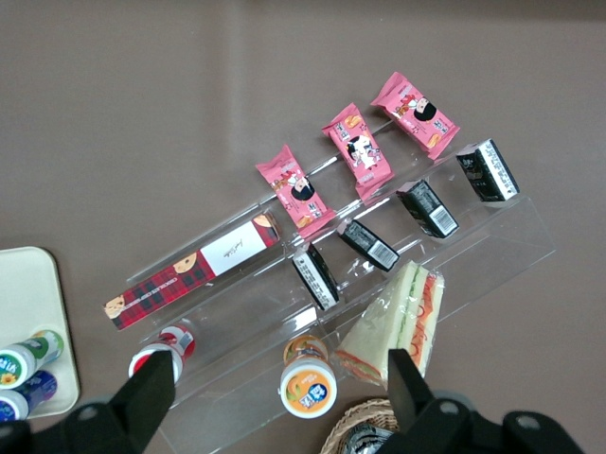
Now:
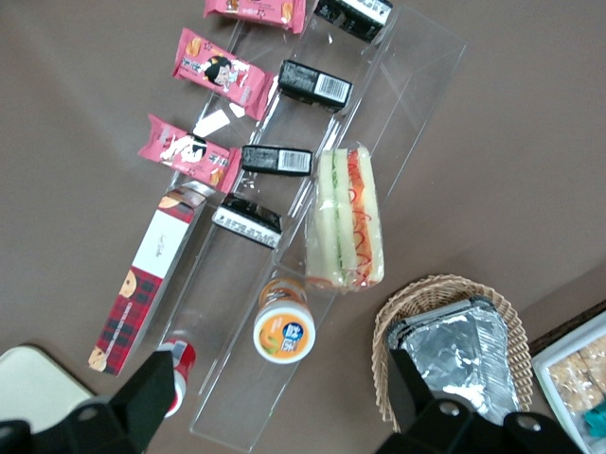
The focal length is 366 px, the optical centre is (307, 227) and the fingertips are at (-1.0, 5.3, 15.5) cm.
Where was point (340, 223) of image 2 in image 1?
[404, 329]
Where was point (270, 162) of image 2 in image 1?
[365, 244]
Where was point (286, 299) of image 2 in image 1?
[323, 361]
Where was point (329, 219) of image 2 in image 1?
[397, 321]
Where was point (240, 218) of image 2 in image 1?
[315, 270]
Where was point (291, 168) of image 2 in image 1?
[377, 258]
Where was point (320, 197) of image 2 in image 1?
[396, 298]
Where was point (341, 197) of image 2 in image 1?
[412, 308]
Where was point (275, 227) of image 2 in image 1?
[335, 294]
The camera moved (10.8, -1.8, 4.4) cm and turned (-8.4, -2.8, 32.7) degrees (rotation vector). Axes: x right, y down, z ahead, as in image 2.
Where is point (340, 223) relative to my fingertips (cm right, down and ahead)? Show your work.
Same point in image 1: (404, 329)
Lens distortion: small
With the camera's turn undone = (404, 329) rotated by (8.4, 2.8, -32.7) degrees = (446, 204)
Disparity in x = 446 - 340 = 106 px
Pixels from centre = 446 - 307 = 139 px
Depth = (focal length · move right - pixels from centre · move ahead) / disparity = (366 · 10.8 - 139 · 4.4) / 106 = (3952.8 - 611.6) / 106 = 3341.2 / 106 = 31.5 cm
Right of the camera = (x - centre x) · depth / focal length = (340 - 307) · 31.5 / 366 = 2.8 cm
Down from the camera = (y - centre y) · depth / focal length = (223 - 227) · 31.5 / 366 = -0.3 cm
Offset = (right, down, depth) - fingertips = (2.8, -0.3, 31.5) - (-1.0, 5.3, 15.5) = (3.8, -5.6, 16.0) cm
Between the fingers? no
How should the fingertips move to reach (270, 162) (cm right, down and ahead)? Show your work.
Same point in image 1: (365, 244)
Lens distortion: small
With the camera's turn undone = (365, 244) rotated by (8.4, 2.8, -32.7) degrees = (368, 153)
Disparity in x = 368 - 270 = 98 px
Pixels from centre = 368 - 307 = 61 px
Depth = (focal length · move right - pixels from centre · move ahead) / disparity = (366 · 10.8 - 61 · 4.4) / 98 = (3952.8 - 268.4) / 98 = 3684.4 / 98 = 37.6 cm
Right of the camera = (x - centre x) · depth / focal length = (270 - 307) · 37.6 / 366 = -3.8 cm
Down from the camera = (y - centre y) · depth / focal length = (162 - 227) · 37.6 / 366 = -6.7 cm
Offset = (right, down, depth) - fingertips = (-3.8, -6.7, 37.6) - (-1.0, 5.3, 15.5) = (-2.8, -12.0, 22.1) cm
Between the fingers? no
